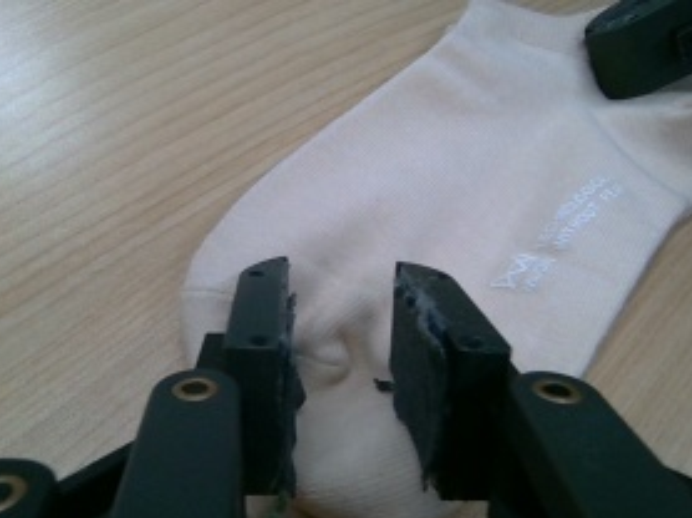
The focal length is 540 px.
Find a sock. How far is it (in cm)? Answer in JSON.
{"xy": [504, 180], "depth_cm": 14.0}
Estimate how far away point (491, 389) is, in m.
0.073
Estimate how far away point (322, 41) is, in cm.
17.6
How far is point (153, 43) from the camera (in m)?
0.166
